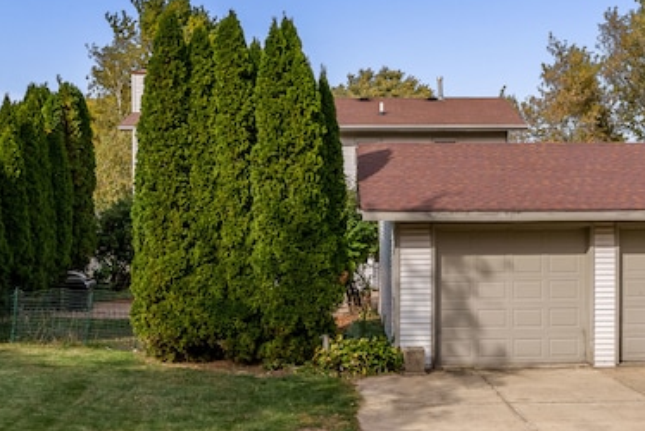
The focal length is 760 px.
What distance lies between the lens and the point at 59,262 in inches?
890

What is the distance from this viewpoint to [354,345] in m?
11.2

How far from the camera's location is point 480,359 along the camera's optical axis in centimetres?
1154

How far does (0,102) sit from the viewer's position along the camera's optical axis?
20681mm

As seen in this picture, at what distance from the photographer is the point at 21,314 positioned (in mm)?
14690

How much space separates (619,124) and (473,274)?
76.0 feet

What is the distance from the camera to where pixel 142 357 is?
485 inches

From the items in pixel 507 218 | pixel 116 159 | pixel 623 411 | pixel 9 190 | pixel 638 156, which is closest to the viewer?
pixel 623 411

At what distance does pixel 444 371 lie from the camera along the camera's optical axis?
11.3 metres

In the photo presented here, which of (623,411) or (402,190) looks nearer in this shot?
(623,411)

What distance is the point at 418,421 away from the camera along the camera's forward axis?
319 inches

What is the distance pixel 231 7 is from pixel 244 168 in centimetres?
263

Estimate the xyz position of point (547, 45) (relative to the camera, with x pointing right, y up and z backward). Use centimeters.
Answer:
(1049, 793, -3474)

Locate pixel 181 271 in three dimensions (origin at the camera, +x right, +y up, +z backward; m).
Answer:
(-2.11, -0.85, -11.70)

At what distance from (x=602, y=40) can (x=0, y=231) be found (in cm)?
2593

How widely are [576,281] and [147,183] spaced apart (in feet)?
22.3

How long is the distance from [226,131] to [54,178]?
12.5 m

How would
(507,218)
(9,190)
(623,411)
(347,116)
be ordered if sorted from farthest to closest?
(347,116), (9,190), (507,218), (623,411)

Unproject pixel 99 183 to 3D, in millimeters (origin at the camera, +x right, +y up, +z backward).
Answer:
(-11326, 1623, -39896)

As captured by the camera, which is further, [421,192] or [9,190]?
[9,190]

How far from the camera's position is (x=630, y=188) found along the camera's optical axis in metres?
11.8

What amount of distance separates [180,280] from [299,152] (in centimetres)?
264

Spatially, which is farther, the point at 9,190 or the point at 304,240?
the point at 9,190
